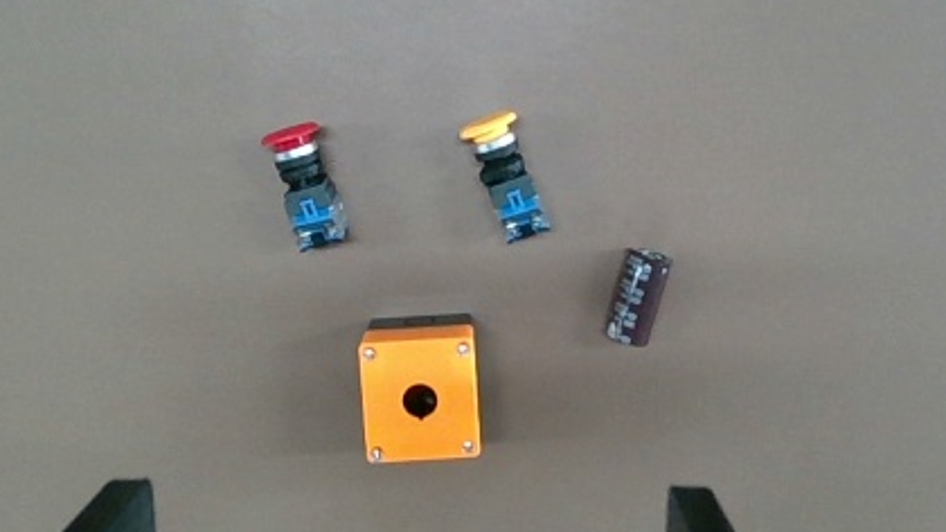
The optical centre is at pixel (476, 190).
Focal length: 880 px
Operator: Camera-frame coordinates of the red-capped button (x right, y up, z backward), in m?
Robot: -0.113, 0.034, -0.553
